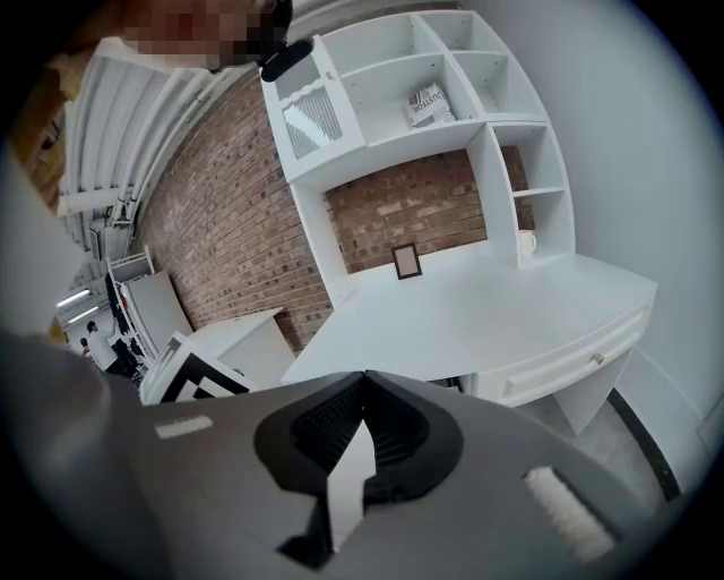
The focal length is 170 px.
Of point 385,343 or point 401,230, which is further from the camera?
point 401,230

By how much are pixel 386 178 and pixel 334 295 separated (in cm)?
59.1

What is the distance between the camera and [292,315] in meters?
1.103

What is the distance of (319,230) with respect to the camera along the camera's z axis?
65.9 cm

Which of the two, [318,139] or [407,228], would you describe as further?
[407,228]

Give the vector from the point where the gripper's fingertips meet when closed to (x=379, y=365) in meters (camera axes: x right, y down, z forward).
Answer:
(0.036, 0.095, 0.199)

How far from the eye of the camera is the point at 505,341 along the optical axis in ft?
0.800

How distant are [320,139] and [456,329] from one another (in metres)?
0.673

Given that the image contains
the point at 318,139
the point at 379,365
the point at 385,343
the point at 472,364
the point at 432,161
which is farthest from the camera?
the point at 432,161

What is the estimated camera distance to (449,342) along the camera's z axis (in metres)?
0.300

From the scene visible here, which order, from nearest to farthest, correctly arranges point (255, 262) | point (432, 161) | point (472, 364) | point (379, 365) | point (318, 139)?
point (472, 364) < point (379, 365) < point (318, 139) < point (432, 161) < point (255, 262)

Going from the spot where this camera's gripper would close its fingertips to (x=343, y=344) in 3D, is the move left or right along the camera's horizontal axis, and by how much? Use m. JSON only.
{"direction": "left", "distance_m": 0.045}

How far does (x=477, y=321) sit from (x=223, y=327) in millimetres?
1517

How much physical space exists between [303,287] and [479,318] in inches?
36.49

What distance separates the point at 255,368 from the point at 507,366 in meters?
1.031

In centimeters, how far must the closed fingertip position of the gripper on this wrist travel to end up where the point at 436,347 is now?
25.2

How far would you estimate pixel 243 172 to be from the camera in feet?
2.729

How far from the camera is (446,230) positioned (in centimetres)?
75.1

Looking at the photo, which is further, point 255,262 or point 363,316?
point 255,262

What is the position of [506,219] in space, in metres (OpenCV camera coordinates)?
(0.488, -0.233, 0.464)

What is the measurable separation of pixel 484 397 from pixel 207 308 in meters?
2.080

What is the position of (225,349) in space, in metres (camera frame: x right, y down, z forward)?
(-0.653, 0.295, 0.649)

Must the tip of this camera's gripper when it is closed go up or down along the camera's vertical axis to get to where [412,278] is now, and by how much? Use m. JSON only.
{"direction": "up", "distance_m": 0.092}

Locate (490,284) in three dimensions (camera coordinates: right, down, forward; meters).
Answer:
(0.380, -0.006, 0.446)

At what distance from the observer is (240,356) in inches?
27.89

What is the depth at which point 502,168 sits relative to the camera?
381 mm

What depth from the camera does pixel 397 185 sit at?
0.727 m
